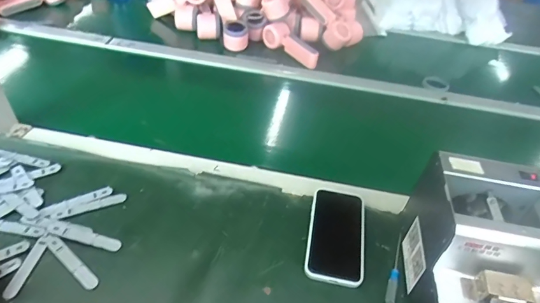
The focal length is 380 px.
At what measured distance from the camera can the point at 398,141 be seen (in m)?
1.012

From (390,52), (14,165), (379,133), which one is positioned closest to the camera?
(14,165)

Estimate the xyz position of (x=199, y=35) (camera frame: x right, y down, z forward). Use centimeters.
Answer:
(-17.5, -28.8, 95.7)

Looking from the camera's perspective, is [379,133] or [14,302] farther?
[379,133]

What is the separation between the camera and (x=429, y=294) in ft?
1.318

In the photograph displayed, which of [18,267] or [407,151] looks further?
[407,151]

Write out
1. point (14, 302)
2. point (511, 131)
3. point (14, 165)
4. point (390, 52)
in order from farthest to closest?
1. point (390, 52)
2. point (511, 131)
3. point (14, 165)
4. point (14, 302)

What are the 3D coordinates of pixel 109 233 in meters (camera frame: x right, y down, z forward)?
(-0.212, 0.109, 0.505)

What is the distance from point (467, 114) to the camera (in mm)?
848

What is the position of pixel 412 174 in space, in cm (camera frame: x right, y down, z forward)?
(41.3, 6.6, 111.5)

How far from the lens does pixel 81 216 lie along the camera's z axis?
1.693ft

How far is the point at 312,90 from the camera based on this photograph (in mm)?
931

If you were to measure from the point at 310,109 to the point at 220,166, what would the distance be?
0.466 meters

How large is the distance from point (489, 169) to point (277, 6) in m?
0.641

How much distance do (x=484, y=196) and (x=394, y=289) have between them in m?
0.155

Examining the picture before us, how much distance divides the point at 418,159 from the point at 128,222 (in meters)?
0.808

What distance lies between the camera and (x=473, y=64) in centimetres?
111.7

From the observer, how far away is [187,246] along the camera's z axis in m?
0.500

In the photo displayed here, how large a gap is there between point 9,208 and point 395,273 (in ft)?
1.676

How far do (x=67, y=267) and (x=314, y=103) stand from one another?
0.687 metres

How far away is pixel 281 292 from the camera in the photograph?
0.465m

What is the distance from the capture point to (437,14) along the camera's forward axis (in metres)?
1.083

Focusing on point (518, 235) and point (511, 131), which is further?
point (511, 131)
